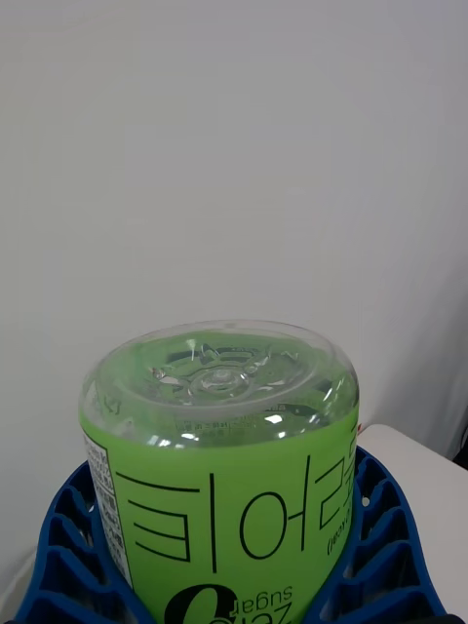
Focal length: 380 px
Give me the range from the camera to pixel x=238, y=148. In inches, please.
15.1in
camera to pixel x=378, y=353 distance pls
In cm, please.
74.6cm
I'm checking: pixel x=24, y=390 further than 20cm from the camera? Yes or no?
Yes
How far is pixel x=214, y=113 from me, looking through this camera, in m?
0.352m
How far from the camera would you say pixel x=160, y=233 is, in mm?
349mm
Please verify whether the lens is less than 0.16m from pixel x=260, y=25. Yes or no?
No
